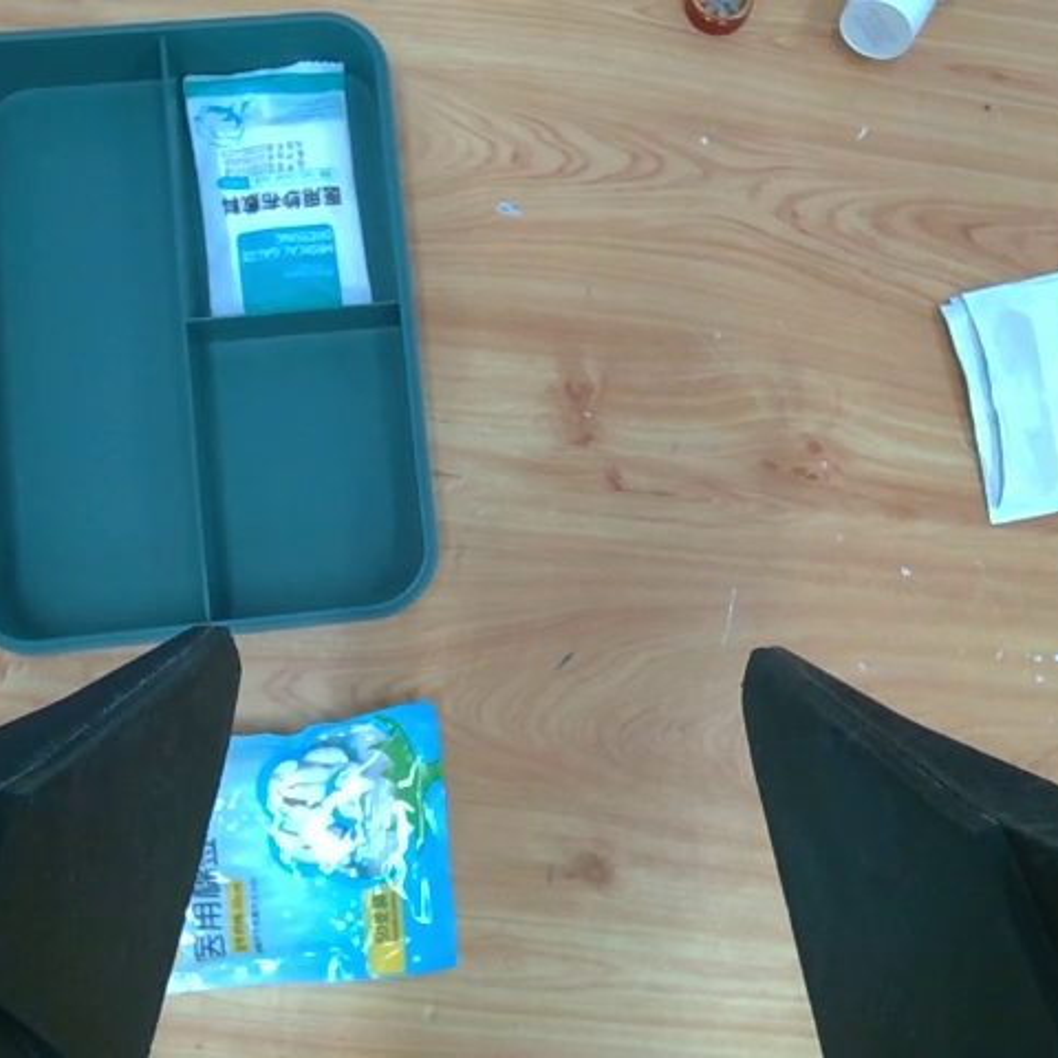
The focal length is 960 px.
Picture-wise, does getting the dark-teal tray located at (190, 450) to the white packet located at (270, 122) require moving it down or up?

up

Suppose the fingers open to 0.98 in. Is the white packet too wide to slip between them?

Yes

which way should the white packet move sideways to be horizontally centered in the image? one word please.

right

